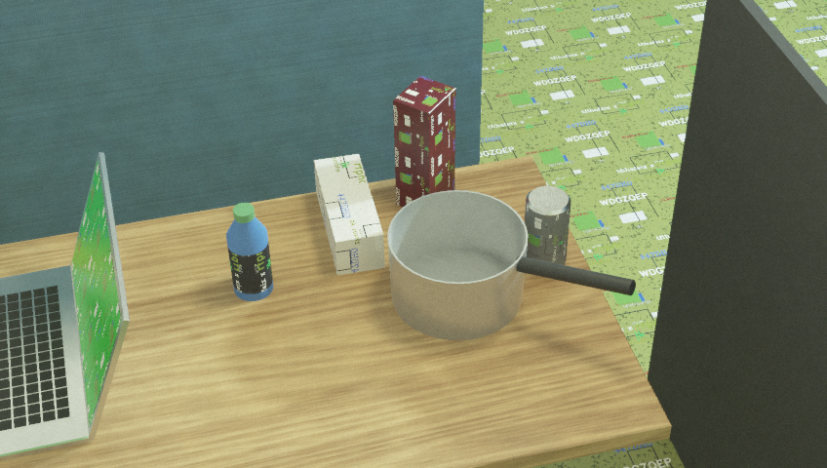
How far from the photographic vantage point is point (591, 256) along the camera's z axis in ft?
9.805

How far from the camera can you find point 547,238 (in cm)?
190.7

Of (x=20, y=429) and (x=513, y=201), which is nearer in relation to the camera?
(x=20, y=429)

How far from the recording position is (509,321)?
1879 millimetres

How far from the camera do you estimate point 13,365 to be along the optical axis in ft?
5.953

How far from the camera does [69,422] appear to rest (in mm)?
1736

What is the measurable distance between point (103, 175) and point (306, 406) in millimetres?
429

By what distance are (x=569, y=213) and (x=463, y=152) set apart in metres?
0.691

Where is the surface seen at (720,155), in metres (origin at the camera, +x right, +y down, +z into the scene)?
(0.499, -0.128, 2.118)

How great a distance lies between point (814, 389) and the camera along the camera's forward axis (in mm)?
1932

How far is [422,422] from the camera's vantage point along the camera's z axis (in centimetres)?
174.4

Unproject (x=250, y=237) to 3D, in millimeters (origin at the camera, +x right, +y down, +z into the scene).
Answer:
(-232, 5, 1848)

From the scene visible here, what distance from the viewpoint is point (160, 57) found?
2.256m

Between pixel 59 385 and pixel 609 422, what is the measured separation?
75.0 cm

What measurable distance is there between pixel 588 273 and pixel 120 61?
0.951 metres

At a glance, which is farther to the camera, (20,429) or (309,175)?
(309,175)

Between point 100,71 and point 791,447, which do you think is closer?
point 791,447

